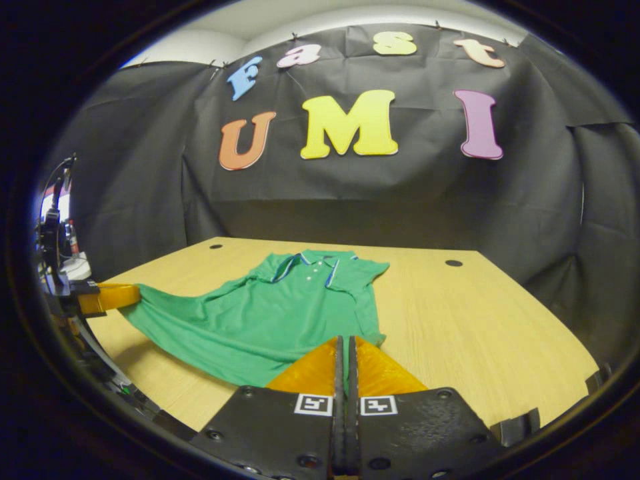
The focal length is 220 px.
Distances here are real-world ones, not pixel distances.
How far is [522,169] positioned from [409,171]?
1.188 feet

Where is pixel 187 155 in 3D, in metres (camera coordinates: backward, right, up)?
(-0.640, -0.525, 0.366)

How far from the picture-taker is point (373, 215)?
1.697ft

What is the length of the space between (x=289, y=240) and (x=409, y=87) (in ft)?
2.06

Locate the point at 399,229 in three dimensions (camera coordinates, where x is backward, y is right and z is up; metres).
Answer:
(-0.503, 0.195, 0.032)

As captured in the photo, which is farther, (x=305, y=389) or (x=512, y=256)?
(x=512, y=256)

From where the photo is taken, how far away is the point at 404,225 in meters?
0.50

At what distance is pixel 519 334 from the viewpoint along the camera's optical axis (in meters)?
0.14

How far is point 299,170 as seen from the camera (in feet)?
1.85

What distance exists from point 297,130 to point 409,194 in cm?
38.2

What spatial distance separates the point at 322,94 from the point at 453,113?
0.39 m

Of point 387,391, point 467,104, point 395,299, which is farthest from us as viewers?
point 467,104

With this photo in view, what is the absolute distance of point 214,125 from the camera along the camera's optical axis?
60.5 centimetres

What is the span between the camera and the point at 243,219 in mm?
640

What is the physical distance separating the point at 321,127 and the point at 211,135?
1.401 feet

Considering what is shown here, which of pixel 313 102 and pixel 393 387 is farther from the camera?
pixel 313 102

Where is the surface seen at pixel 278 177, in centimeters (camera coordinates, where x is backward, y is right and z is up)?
(-58.6, -12.4, 20.5)

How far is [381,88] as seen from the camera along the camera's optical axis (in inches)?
17.78

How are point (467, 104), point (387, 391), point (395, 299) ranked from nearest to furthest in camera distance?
point (387, 391) → point (395, 299) → point (467, 104)

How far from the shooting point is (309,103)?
1.696 ft

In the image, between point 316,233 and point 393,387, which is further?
point 316,233

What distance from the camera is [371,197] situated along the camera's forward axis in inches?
20.12

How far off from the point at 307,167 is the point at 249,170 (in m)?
0.20
